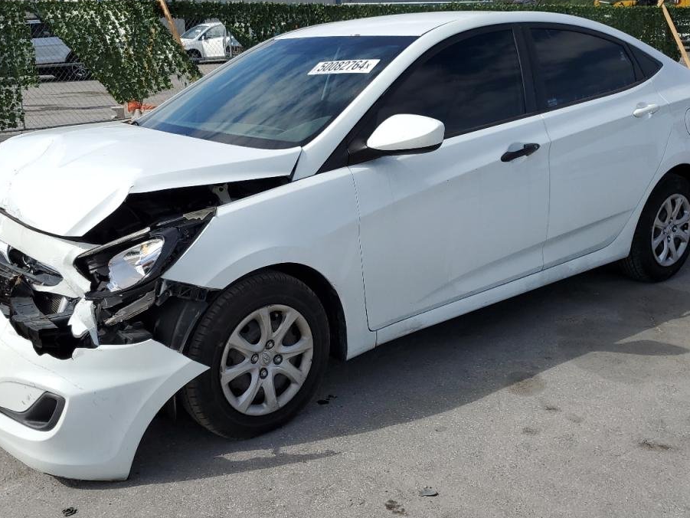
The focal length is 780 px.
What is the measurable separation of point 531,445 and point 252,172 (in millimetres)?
1611

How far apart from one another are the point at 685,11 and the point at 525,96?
718 inches

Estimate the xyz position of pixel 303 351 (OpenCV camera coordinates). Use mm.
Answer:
(-176, 391, 3333)

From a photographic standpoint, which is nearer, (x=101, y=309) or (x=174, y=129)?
(x=101, y=309)

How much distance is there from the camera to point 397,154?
3.47m

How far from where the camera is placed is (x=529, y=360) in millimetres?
4106

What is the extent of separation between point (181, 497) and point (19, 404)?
69 centimetres

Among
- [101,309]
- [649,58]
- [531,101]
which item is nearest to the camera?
[101,309]

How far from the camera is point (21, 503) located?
9.48ft

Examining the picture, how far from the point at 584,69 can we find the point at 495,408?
2111 millimetres

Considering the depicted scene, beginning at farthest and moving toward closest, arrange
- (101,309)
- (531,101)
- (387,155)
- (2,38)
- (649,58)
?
(2,38), (649,58), (531,101), (387,155), (101,309)

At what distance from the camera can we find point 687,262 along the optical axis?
568cm

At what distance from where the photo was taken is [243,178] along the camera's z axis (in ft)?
10.4

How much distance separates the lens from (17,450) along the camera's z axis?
2.87 m

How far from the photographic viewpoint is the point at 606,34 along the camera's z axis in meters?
4.77

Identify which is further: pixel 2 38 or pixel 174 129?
pixel 2 38

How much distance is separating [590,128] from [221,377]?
8.26 feet

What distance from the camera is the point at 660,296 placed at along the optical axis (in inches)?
196

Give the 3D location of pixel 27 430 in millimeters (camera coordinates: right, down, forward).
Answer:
(-1160, 626, 2842)

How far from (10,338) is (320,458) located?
1293 mm

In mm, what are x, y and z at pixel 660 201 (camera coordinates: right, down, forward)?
(1940, -358, 4898)

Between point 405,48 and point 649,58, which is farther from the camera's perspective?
point 649,58

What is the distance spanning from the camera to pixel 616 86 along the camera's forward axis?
15.4 feet
